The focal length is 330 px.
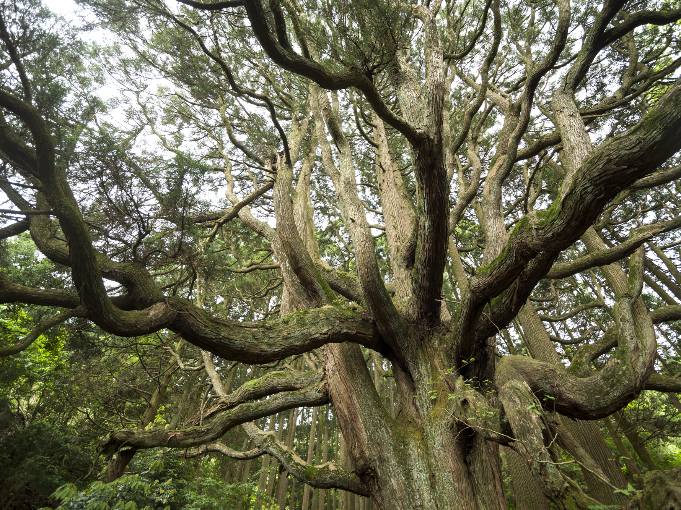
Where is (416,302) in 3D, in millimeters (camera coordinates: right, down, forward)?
(909, 568, 3854)

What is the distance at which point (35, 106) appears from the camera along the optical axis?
293cm

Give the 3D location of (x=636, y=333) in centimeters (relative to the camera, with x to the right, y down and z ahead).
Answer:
(320, 85, 344)

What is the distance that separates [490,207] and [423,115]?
227 centimetres

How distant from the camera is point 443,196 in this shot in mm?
3002

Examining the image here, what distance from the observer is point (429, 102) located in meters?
2.88

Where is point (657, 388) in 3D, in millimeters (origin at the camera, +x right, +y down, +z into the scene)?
(3872, 1632, 3859)

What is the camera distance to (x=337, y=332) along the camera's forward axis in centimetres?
351

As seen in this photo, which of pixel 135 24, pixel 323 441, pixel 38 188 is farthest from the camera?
pixel 323 441

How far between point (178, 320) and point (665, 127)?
3914 millimetres

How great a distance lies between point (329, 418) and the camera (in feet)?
69.1

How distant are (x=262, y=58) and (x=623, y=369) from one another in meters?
7.08

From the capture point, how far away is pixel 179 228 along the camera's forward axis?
11.5ft

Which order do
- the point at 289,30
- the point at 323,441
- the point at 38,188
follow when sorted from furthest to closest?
1. the point at 323,441
2. the point at 289,30
3. the point at 38,188

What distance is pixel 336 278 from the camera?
4.82m

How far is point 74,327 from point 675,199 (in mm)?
10201

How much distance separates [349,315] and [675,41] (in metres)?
7.07

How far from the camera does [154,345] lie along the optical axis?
5456 mm

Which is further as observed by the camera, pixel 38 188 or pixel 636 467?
pixel 636 467

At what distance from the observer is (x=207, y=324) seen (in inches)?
125

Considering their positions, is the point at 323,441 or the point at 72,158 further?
the point at 323,441

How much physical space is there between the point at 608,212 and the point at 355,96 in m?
5.08
